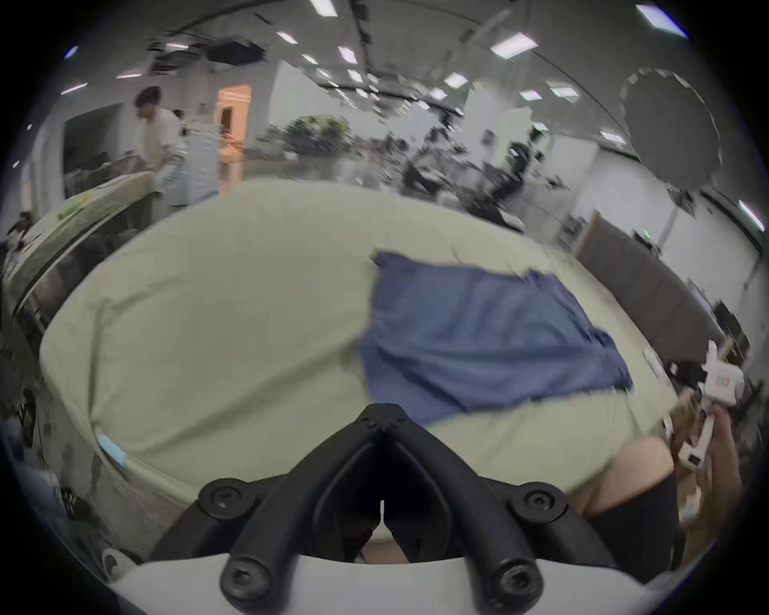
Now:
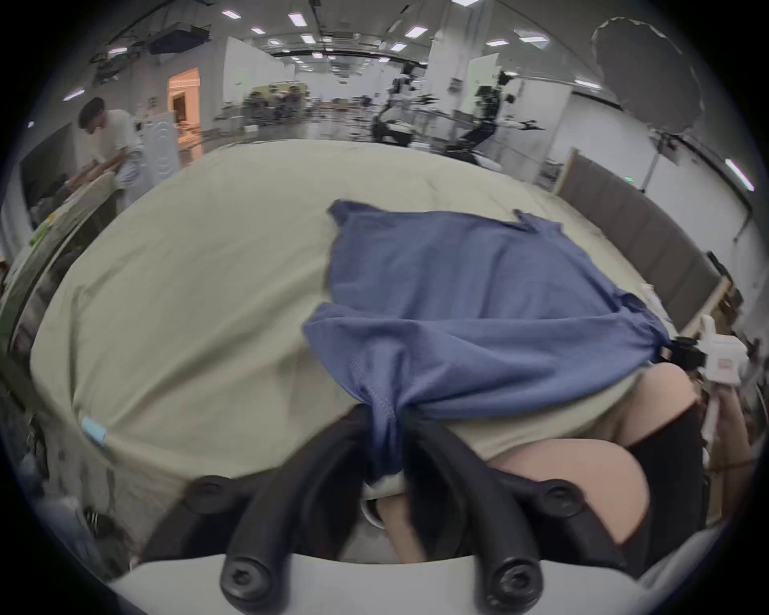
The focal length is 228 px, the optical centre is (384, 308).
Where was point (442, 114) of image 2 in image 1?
[473, 166]
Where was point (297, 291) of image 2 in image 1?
[333, 362]
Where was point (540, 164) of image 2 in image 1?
[562, 221]
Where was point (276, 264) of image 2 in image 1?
[315, 330]
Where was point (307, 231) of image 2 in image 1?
[344, 299]
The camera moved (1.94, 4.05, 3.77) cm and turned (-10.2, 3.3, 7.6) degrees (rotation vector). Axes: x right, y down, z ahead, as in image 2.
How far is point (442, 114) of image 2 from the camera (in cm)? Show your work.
Same point in image 1: (473, 166)
Lens distortion: too large to triangulate
Depth by eye ≈ 269.7 cm
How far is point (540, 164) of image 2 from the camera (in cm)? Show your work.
Same point in image 1: (562, 221)
Lens distortion: too large to triangulate
Depth by eye ≈ 203.2 cm
